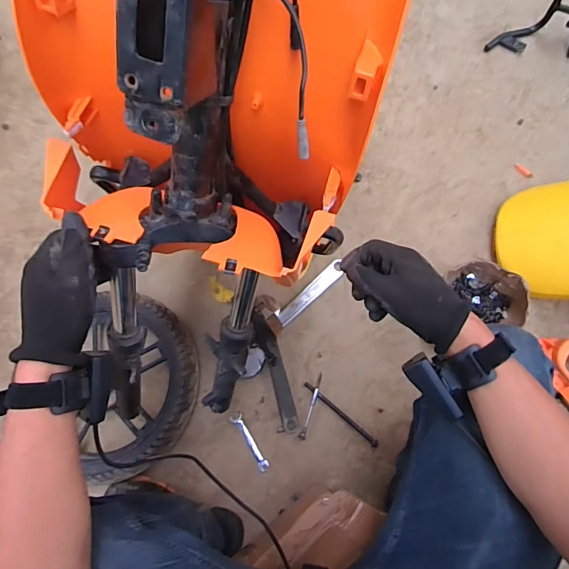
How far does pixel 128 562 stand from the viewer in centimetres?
38.8

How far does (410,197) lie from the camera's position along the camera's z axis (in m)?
0.997

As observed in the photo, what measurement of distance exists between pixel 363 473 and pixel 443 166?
2.467 ft

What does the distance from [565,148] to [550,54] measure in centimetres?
31.1

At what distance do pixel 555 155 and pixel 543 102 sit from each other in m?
0.168

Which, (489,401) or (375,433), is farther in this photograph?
(375,433)

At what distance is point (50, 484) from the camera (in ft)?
1.096

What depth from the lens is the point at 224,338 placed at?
1.775 feet

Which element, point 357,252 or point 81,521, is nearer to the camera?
point 81,521

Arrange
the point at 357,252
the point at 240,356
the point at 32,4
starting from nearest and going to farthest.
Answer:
the point at 32,4 < the point at 357,252 < the point at 240,356

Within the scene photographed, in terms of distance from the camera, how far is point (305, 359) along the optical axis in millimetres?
881

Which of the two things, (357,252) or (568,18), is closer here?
(357,252)

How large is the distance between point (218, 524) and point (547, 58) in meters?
1.399

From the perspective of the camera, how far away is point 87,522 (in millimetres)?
353

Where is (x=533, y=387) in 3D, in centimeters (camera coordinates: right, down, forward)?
(22.1, 9.1, 35.6)

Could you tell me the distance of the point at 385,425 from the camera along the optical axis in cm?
84.0

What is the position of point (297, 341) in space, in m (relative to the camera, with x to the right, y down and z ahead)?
(0.028, 0.127, 0.897)

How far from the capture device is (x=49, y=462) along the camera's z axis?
1.108ft

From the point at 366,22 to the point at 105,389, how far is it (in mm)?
413

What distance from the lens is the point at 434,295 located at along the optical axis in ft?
1.280

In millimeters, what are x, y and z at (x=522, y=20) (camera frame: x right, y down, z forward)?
(682, -755, 1149)

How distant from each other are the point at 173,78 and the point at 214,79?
0.068 metres

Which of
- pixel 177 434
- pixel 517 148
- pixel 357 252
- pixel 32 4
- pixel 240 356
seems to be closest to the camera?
pixel 32 4
